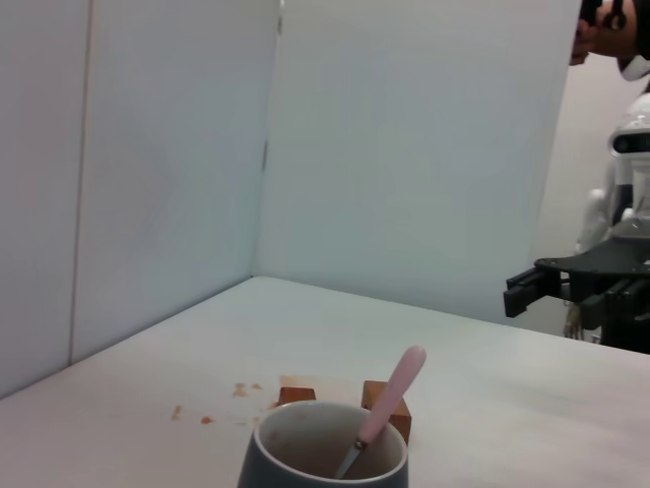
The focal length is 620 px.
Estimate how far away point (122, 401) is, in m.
0.52
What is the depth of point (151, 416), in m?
0.50
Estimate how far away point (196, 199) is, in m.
0.75
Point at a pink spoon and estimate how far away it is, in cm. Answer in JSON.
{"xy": [413, 358], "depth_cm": 33.8}
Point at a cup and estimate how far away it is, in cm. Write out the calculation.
Location: (301, 442)
Opposite edges: (249, 444), (405, 444)
Size in the image = 405 - 249 = 156 px
Physical size ≈ 8.0 cm
Depth = focal length · physical size / size in the image = 620 · 8.0 / 156 = 31.8 cm
